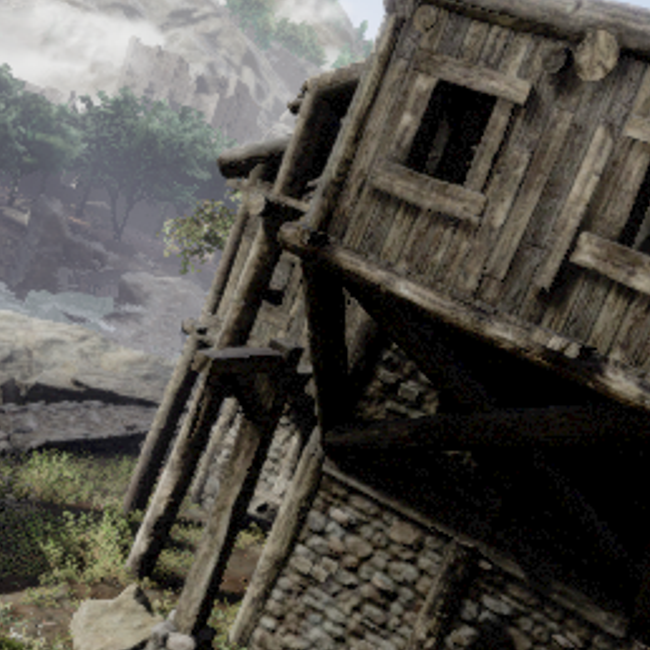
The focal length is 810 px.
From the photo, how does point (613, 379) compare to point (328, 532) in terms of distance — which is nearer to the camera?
point (613, 379)

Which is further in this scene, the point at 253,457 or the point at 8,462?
the point at 8,462

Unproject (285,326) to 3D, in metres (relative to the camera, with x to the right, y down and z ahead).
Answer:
(-0.60, 0.07, 14.82)

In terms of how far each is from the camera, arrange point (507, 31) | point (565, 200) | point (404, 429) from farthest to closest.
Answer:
point (404, 429), point (507, 31), point (565, 200)

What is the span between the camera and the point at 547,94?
303 inches

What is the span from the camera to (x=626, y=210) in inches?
281

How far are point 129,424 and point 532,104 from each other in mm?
17699

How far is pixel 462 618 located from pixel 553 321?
4515 millimetres

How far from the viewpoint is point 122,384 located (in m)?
27.1

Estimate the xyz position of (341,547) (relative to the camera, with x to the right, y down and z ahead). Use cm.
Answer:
(27, 306, 1084)

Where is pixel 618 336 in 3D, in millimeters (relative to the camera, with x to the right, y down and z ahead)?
(2703, 104, 7082)

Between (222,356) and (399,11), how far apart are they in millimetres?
3965

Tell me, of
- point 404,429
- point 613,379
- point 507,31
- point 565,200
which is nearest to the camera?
point 613,379

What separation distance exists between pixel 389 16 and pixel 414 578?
6.69 metres

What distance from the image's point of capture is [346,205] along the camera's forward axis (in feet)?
28.7

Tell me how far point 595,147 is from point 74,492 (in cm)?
1324

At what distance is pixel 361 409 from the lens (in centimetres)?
1091

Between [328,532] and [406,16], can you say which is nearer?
[406,16]

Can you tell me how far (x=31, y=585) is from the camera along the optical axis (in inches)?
480

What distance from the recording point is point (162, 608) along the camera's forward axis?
1217 centimetres

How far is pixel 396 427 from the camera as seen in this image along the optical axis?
9.70 meters

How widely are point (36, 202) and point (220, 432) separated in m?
46.7

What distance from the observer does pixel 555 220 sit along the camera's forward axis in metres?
7.51
